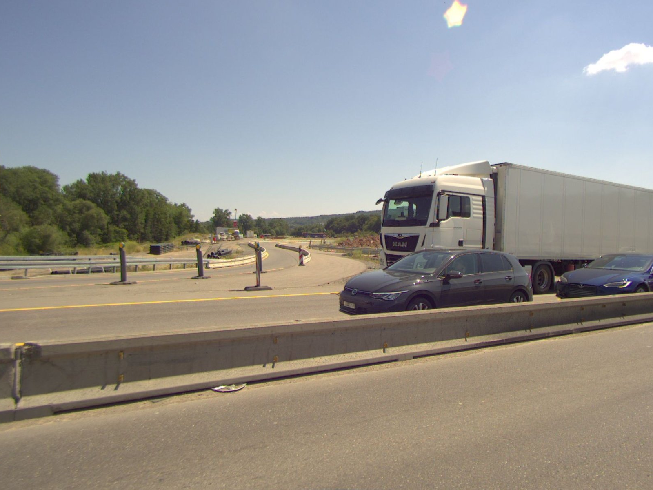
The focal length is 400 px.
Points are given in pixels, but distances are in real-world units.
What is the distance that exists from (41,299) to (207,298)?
3.84 metres

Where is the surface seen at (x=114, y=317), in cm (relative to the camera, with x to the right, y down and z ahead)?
(-394, 129, 767)

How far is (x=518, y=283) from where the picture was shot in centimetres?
808

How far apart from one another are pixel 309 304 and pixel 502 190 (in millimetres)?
7030

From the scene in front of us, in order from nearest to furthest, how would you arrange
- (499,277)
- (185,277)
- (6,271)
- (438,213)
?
(499,277)
(6,271)
(438,213)
(185,277)

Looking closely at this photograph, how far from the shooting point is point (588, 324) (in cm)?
727

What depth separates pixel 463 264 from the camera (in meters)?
7.90

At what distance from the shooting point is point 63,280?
50.1 ft

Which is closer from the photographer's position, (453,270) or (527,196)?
(453,270)

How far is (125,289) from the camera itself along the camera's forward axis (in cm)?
1198

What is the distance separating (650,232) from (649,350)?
14.1 m

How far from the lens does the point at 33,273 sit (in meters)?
17.8

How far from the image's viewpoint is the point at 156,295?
10.8 metres

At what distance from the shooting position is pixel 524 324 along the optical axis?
6.56 meters

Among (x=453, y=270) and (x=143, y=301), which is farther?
(x=143, y=301)

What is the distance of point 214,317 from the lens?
25.8 ft

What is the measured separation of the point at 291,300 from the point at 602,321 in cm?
666

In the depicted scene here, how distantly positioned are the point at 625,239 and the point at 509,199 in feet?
24.2

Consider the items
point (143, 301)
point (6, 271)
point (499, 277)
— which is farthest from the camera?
point (143, 301)

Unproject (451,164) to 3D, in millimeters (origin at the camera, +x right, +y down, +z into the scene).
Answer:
(3996, -2448, 12619)

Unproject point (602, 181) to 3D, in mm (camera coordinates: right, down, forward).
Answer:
(10320, -2297, 14583)

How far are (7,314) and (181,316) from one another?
3372 millimetres
